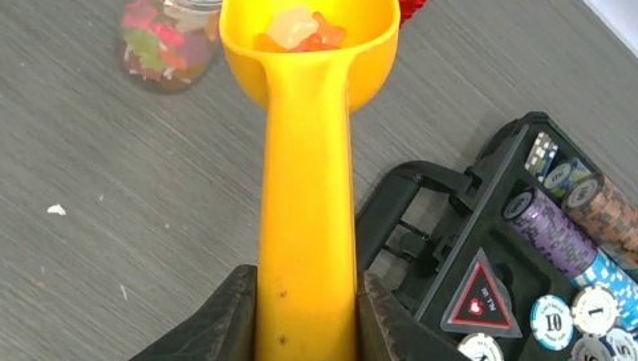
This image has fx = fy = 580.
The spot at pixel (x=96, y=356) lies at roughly 339 mm from the camera.
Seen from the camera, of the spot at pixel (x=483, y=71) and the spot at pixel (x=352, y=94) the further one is the spot at pixel (x=483, y=71).
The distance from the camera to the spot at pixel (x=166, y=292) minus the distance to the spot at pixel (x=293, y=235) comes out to 236 mm.
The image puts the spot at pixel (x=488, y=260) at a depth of 423 mm.
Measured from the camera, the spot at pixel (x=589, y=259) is 433 mm away.
